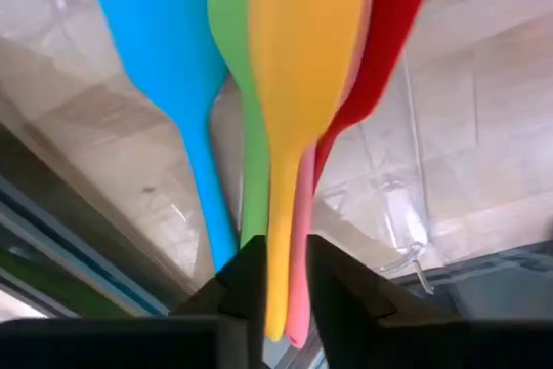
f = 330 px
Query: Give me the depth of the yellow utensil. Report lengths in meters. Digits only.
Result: 0.08
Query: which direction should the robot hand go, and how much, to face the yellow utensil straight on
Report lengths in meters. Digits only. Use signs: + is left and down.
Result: (0.00, -0.06)
